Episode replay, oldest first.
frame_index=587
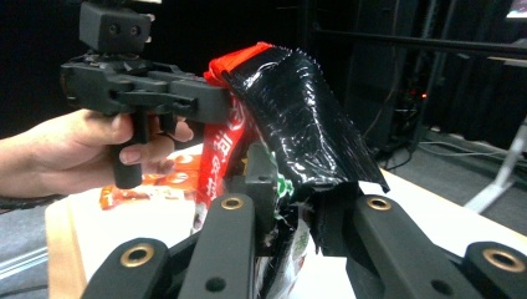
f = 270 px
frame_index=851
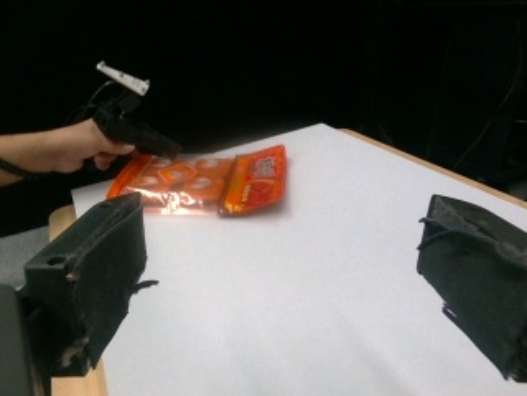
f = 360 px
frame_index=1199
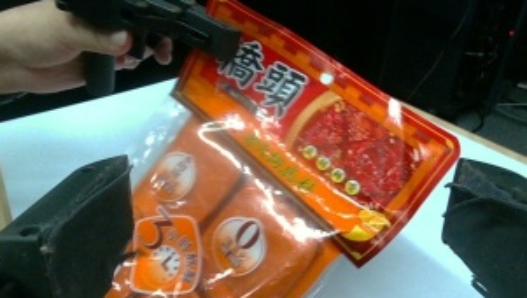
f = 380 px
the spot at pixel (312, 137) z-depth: 10 inches
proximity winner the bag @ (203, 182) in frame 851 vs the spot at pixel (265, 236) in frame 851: the spot at pixel (265, 236) in frame 851
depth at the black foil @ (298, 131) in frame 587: 3 inches
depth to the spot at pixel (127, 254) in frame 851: 3 inches
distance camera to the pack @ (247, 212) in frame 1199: 9 inches
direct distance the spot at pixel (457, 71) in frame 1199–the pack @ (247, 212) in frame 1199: 63 inches
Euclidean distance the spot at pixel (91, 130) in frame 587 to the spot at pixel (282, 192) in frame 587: 7 inches
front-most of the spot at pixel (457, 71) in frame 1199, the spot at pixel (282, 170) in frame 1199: the spot at pixel (282, 170) in frame 1199
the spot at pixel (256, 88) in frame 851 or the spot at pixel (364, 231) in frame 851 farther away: the spot at pixel (256, 88) in frame 851
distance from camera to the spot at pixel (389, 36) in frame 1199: 60 inches
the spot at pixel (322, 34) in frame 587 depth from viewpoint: 56 inches
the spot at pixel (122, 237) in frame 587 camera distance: 16 inches
